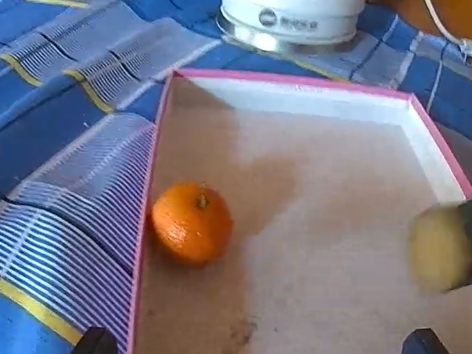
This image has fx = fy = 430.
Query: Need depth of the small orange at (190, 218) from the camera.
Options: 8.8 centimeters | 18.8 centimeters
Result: 18.8 centimeters
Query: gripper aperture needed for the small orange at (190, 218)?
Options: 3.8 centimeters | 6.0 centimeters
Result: 3.8 centimeters
